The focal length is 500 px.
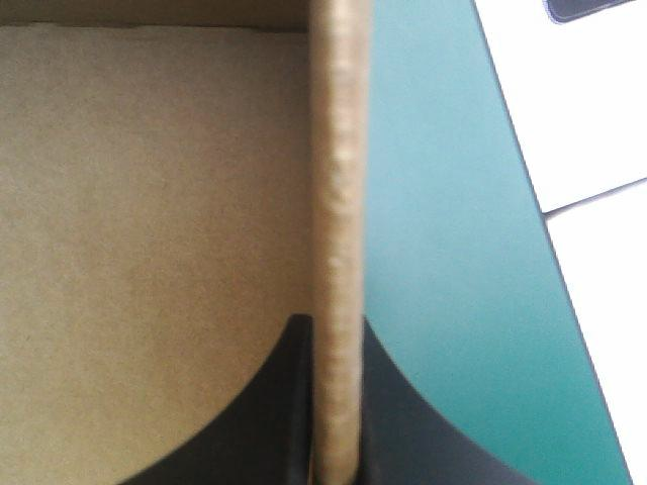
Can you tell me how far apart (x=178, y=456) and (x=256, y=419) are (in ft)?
0.044

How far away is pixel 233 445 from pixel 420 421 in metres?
0.028

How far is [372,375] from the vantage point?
0.294 ft

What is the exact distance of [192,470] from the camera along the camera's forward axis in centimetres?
6.1

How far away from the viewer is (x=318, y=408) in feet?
0.258

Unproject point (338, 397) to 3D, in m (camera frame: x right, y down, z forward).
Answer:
(0.002, 0.028, 0.077)

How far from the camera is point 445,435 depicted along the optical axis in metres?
0.072

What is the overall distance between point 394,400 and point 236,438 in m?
0.027

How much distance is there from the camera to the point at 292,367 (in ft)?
0.301

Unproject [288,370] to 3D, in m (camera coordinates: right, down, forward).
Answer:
(-0.006, 0.028, 0.091)

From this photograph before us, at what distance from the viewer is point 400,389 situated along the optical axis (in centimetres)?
8.6

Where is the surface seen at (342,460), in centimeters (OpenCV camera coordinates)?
(0.3, 3.7, 7.7)

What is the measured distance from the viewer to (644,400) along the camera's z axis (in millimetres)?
311

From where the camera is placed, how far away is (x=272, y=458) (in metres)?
0.064

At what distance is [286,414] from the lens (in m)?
0.077
